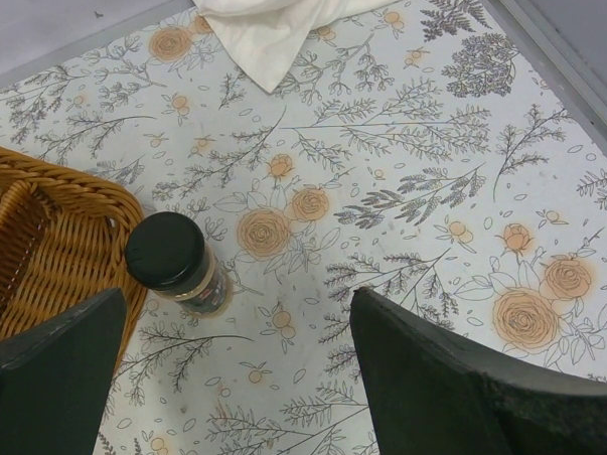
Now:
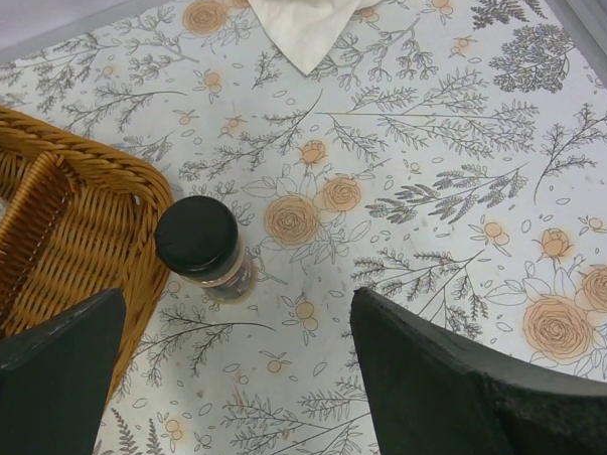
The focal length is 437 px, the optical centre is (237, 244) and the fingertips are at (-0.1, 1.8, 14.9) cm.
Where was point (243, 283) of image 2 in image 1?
[217, 295]
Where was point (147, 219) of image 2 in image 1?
[120, 239]
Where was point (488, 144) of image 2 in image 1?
[446, 147]
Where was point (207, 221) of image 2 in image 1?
[174, 234]
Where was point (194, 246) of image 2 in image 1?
[163, 259]
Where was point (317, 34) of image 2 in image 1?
[277, 54]
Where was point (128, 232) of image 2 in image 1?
[104, 254]
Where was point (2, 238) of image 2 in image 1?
out of view
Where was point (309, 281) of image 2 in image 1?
[284, 290]
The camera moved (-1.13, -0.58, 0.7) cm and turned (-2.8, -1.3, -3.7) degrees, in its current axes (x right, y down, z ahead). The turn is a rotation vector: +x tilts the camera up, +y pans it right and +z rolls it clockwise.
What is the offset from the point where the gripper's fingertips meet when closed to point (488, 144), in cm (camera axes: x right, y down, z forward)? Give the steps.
Same point in image 1: (446, 147)
Lens distortion: small
Without the rotation = (446, 147) rotated by (2.8, 1.3, 3.7) degrees = (467, 138)
Shift in x = 467 - 488 = -21 px
Pixels from centre = 467 - 237 = 230 px
Depth = (focal length * move right - pixels from centre * move ahead) / shift = (437 * (-1.13) - 230 * 0.7) / (-21) = (-493.81 - 161) / (-21) = -654.81 / (-21) = 31.2 cm
Right of the camera ~ 18.1 cm
Down from the camera ~ -7.2 cm
Offset = (right, down, depth) - fingertips = (18.1, -7.2, 31.2) - (-0.1, 1.8, 14.9) = (18.2, -9.0, 16.3) cm
Is that point where the fingertips would close? no
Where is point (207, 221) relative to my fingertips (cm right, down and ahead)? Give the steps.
Same point in image 1: (174, 234)
Lens distortion: small
Without the rotation = (174, 234) rotated by (2.8, 1.3, 3.7) degrees = (185, 209)
Shift in x = 185 - 207 = -22 px
Pixels from centre = 185 - 237 = -52 px
Depth = (focal length * move right - pixels from centre * move ahead) / shift = (437 * (-1.13) - (-52) * 0.7) / (-22) = (-493.81 - (-36.4)) / (-22) = -457.41 / (-22) = 20.8 cm
Right of the camera = (x - centre x) * depth / focal length = (207 - 237) * 20.8 / 437 = -1.4 cm
Down from the camera = (y - centre y) * depth / focal length = (221 - 244) * 20.8 / 437 = -1.1 cm
Offset = (right, down, depth) - fingertips = (-1.4, -1.1, 20.8) - (-0.1, 1.8, 14.9) = (-1.3, -2.9, 5.9) cm
Is that point where the fingertips would close? no
